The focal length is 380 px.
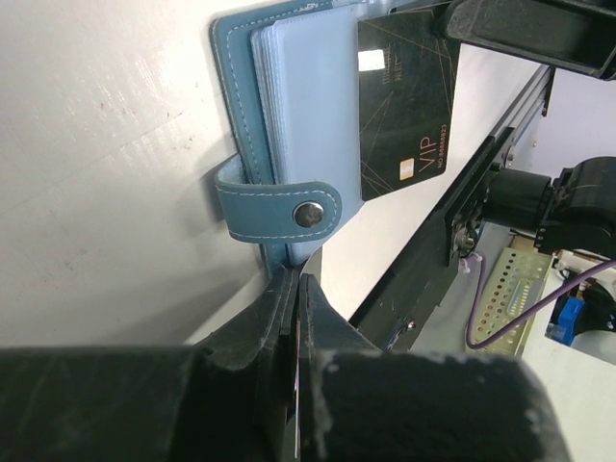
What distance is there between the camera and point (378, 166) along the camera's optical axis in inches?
7.17

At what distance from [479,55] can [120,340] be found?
316 millimetres

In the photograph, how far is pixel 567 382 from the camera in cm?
214.3

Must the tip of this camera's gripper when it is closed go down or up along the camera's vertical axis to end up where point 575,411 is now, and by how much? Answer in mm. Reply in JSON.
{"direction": "down", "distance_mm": 952}

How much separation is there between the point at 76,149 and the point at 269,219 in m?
0.05

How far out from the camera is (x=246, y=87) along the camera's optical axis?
0.12m

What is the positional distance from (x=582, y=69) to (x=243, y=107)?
157 mm

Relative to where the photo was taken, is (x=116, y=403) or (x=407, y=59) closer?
(x=116, y=403)

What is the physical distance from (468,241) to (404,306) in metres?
0.14

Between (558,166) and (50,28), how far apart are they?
756mm

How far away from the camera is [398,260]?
0.29 metres

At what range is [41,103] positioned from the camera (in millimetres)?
81

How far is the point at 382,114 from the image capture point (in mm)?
169

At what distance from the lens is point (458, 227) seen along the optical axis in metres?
0.37

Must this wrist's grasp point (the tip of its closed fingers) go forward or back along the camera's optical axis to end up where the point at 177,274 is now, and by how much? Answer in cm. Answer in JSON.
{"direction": "back", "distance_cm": 2.5}

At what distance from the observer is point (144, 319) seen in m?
0.12

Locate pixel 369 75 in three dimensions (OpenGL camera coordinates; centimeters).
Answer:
(2.4, 6.6, -15.6)

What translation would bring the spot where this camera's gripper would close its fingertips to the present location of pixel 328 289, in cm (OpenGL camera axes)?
(1.4, -1.4, -6.0)

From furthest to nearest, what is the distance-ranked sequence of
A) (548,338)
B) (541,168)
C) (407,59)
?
(548,338), (541,168), (407,59)

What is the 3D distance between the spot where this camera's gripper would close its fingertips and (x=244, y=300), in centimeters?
2.7

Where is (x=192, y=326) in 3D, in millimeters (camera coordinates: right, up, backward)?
(-43, -34, -137)

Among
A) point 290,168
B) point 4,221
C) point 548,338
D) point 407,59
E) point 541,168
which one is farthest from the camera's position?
point 548,338

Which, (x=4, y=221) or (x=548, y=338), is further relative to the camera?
(x=548, y=338)

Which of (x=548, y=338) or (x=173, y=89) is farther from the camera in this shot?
(x=548, y=338)

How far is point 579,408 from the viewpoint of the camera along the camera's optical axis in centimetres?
204.3

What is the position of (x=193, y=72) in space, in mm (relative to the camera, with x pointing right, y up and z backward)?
(-34, 47, -108)
